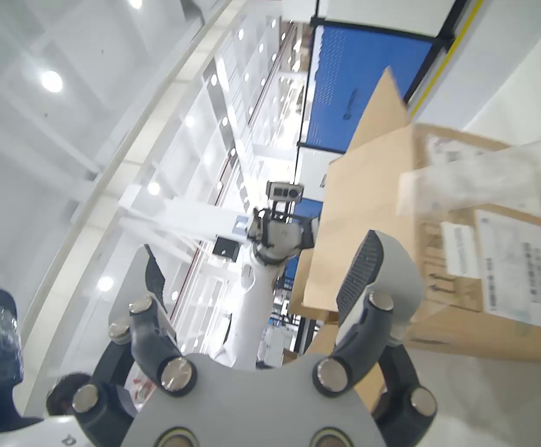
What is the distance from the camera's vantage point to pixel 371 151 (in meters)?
0.289

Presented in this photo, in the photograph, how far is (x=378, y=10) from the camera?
146.4 cm

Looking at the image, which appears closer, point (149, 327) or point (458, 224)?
point (149, 327)

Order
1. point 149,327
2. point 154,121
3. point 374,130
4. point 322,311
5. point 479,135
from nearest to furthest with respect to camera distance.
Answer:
point 149,327 → point 479,135 → point 374,130 → point 322,311 → point 154,121

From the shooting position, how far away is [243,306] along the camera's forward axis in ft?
1.362

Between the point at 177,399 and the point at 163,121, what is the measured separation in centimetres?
436.8

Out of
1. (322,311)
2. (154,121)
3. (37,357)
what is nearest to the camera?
(322,311)

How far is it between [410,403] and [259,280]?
347mm

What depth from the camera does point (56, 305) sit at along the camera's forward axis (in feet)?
8.571

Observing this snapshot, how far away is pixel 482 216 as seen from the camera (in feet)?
0.664

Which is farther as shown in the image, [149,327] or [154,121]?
[154,121]

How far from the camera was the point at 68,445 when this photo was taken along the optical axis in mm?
247

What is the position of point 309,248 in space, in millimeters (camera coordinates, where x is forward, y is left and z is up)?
(327, -59, -43)

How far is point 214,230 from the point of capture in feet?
13.540

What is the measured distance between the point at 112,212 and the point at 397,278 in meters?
3.847

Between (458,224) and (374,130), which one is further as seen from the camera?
(374,130)

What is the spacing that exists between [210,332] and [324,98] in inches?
240.45

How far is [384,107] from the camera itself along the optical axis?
298mm

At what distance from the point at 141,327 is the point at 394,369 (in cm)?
9.0

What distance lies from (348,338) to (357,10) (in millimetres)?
2287

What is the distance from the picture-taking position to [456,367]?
0.914ft

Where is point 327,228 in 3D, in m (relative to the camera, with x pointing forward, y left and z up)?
(0.307, -0.081, -0.012)

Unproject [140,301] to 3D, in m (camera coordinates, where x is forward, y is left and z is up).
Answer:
(0.076, 0.049, -0.030)
